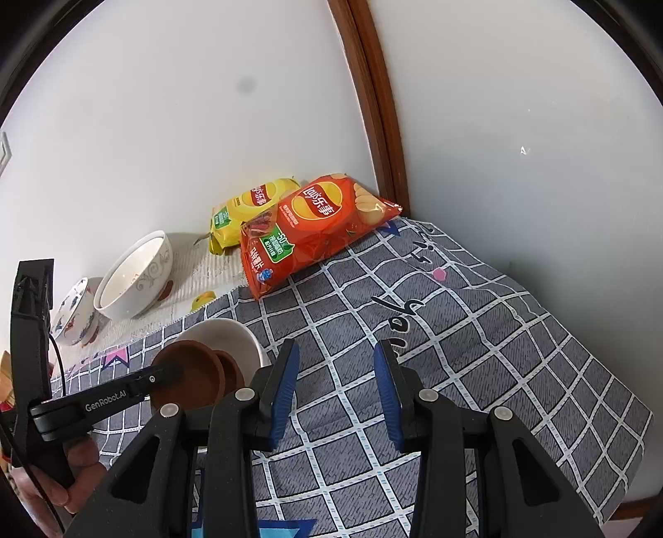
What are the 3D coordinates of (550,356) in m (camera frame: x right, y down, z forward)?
(0.190, 0.066, 0.161)

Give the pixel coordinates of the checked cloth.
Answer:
[456, 352]

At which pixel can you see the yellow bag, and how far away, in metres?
[248,206], 0.386 metres

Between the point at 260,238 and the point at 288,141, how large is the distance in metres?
0.261

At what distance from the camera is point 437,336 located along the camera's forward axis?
0.637 ft

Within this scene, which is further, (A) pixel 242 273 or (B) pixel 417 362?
(A) pixel 242 273

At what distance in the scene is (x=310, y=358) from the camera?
227mm

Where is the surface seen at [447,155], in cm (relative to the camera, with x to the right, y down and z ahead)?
(17.7, -20.2, 34.6)

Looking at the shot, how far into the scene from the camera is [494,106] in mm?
209

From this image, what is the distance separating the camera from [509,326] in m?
0.189

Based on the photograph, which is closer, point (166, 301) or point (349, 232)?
point (349, 232)

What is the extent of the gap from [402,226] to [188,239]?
420 millimetres

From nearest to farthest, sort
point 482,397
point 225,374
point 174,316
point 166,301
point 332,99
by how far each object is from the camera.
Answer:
point 482,397
point 225,374
point 174,316
point 166,301
point 332,99

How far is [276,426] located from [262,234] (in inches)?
10.06

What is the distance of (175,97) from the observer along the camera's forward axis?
11.55 inches

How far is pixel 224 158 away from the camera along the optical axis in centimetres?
40.4

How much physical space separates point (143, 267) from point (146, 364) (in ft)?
0.829

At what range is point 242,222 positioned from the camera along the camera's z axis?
365 mm

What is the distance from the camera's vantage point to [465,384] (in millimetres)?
172
